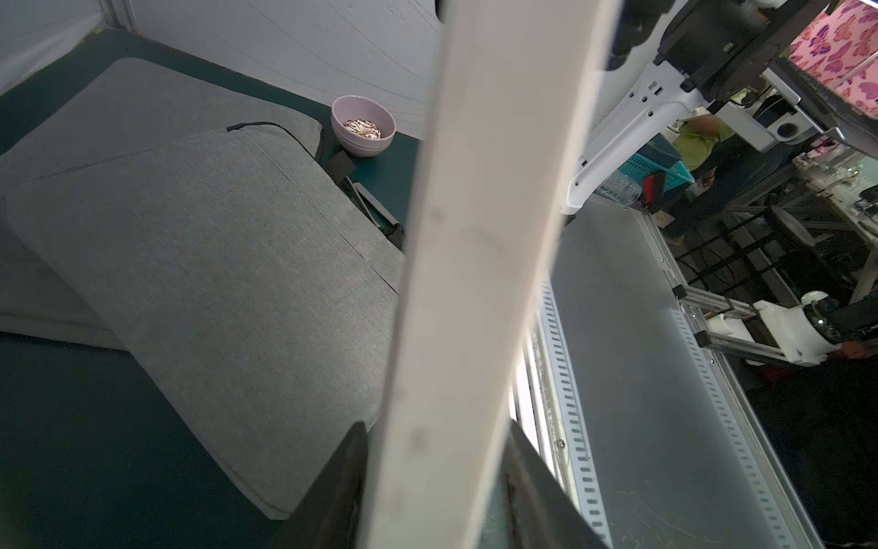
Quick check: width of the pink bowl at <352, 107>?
12.2 centimetres.

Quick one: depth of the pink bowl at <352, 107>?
56.4 centimetres.

